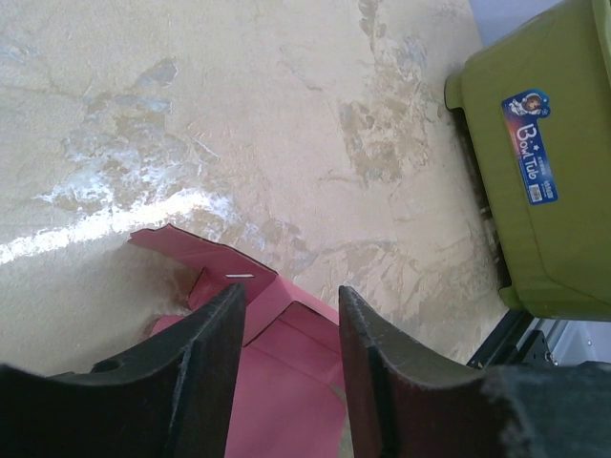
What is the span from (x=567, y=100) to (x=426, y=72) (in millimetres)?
156

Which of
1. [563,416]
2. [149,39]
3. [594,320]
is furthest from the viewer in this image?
[594,320]

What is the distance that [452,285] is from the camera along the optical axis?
0.406 m

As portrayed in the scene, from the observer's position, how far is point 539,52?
1.207ft

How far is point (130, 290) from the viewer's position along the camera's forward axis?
0.199 meters

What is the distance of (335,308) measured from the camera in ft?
0.957

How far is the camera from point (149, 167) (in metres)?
0.216

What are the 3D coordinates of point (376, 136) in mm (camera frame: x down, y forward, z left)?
(-92, 361, -63)

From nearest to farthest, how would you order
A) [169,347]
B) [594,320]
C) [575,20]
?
1. [169,347]
2. [575,20]
3. [594,320]

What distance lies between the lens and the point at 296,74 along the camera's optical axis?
0.305 m

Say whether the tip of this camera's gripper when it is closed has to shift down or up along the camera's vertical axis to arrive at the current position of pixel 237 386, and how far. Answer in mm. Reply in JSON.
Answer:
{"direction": "down", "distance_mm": 71}

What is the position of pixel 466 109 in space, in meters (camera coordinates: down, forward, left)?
(-0.147, 0.441, -0.184)

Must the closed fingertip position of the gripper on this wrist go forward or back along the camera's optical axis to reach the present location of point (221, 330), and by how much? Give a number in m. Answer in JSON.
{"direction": "back", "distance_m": 0.046}

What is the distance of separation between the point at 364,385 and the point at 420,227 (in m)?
0.329

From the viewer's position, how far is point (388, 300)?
333 mm

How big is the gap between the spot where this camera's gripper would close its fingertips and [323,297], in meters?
0.140

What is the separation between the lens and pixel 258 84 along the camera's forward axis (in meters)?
0.278

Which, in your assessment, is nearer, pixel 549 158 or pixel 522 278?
pixel 549 158

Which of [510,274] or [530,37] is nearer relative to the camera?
[530,37]

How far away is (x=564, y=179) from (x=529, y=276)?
121 mm

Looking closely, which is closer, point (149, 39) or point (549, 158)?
point (149, 39)

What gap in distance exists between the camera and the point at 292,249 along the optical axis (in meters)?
0.274

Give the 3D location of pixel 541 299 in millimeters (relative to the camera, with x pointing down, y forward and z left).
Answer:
(79, 436, -272)

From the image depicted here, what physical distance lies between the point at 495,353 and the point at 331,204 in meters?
0.297

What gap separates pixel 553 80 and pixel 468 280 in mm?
223

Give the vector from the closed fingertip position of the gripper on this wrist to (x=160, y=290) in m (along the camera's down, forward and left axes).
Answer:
(0.009, 0.061, 0.077)

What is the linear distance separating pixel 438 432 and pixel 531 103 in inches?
16.97
